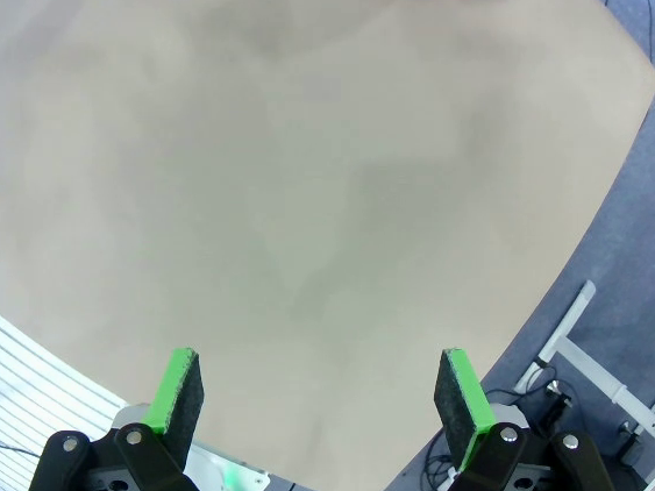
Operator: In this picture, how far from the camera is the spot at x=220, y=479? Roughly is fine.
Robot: 0.53 m.
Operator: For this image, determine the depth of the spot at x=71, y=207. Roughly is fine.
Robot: 0.32 m.
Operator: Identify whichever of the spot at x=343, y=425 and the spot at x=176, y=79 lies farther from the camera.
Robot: The spot at x=343, y=425.
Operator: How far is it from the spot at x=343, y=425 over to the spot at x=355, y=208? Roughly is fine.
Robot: 0.21 m.
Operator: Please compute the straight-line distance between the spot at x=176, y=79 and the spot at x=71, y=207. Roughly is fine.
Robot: 0.14 m.
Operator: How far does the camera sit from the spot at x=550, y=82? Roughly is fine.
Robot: 0.34 m.
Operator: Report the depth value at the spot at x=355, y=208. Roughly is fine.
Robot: 0.35 m.
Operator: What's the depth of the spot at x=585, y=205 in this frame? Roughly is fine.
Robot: 0.37 m.
